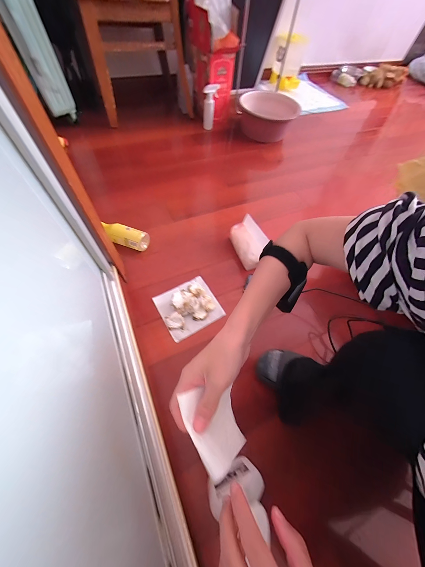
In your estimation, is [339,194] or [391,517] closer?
[391,517]

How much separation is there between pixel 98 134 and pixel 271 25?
119.7 centimetres

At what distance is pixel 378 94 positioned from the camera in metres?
1.813

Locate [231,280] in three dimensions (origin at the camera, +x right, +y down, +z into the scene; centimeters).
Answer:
(6.5, -0.9, 71.5)

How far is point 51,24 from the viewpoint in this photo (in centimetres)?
98.2

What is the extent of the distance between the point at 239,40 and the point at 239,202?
82.0cm

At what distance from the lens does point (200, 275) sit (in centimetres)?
70.5

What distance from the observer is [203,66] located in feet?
3.560

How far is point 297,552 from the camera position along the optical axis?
0.565 ft

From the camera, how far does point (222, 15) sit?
97.7 cm

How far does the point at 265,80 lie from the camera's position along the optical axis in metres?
1.727

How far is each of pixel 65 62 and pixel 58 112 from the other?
300 mm

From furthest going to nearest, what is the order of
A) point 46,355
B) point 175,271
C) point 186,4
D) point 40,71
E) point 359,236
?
1. point 186,4
2. point 40,71
3. point 175,271
4. point 46,355
5. point 359,236

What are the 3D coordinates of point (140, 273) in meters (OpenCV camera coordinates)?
(-0.241, -0.035, 0.701)

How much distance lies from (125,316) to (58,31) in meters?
1.461

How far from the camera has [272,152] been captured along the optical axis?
113.9cm

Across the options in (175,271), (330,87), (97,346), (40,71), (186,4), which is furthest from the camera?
(330,87)

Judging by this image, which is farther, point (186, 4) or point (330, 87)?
point (330, 87)

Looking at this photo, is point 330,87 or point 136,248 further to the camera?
point 330,87

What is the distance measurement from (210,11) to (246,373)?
1528 millimetres

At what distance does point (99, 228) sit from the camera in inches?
20.85

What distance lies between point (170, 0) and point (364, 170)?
1.192 meters

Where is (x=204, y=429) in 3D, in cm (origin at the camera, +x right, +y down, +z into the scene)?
(-0.9, 15.8, 22.6)
